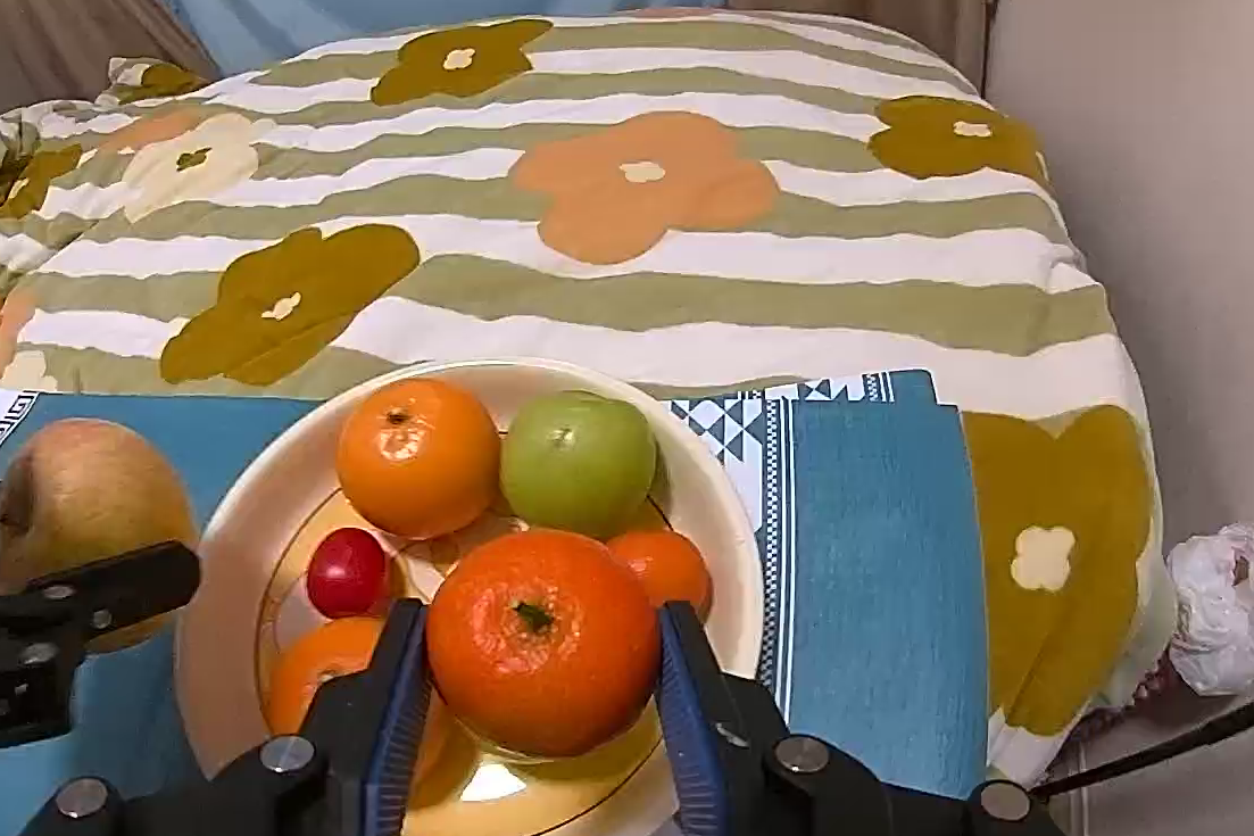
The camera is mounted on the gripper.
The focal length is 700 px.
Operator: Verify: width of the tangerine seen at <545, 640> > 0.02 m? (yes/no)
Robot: yes
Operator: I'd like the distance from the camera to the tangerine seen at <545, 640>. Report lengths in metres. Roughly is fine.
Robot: 0.10
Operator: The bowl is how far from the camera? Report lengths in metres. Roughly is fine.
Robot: 0.19
